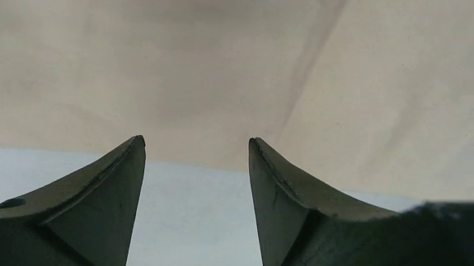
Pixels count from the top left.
Q: Distance of the cloth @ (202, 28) from the lens?
A. 0.191 m B. 0.313 m
A: A. 0.191 m
